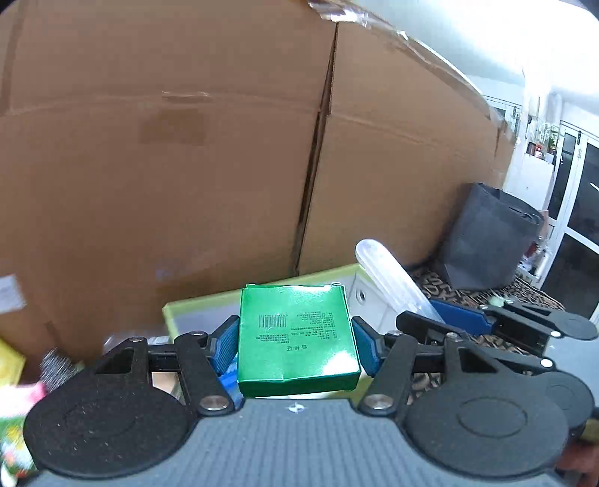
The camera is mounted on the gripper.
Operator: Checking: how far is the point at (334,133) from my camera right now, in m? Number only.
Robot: 0.32
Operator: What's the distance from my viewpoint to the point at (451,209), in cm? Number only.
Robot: 61
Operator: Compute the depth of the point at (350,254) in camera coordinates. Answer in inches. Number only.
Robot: 18
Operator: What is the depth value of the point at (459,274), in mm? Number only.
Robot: 581
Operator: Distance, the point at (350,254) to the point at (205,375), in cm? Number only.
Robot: 39
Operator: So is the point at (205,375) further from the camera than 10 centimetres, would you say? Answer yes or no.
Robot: no
